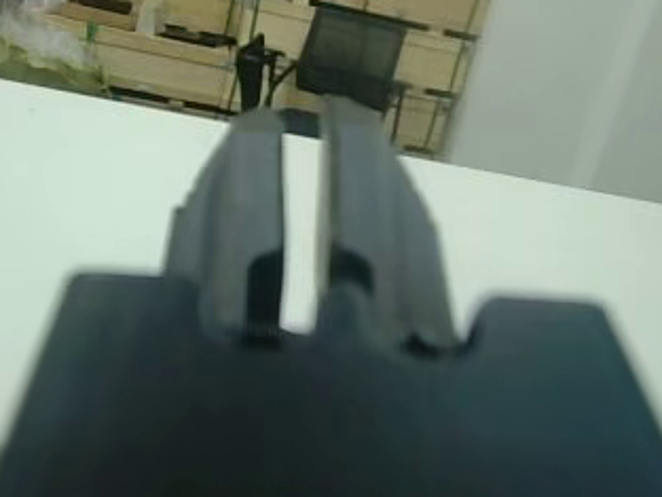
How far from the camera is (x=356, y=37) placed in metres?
2.930

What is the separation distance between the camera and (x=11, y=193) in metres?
0.389

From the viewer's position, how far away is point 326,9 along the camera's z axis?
2.882m

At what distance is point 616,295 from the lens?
0.465m

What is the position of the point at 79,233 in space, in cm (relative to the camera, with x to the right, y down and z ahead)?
(-14.6, -0.8, 35.8)

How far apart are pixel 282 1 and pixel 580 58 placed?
151.0 cm

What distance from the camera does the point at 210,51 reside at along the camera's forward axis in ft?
9.729

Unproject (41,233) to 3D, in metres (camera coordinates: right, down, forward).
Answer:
(-0.164, -0.008, 0.347)

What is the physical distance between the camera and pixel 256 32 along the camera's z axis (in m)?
3.097

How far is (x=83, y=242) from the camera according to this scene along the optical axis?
13.76 inches

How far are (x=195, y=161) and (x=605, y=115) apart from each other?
3048mm

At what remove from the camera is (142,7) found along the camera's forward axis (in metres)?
3.060

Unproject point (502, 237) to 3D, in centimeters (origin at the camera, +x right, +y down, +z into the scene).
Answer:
(14.2, -1.0, 52.9)

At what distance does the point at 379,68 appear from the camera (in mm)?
2985
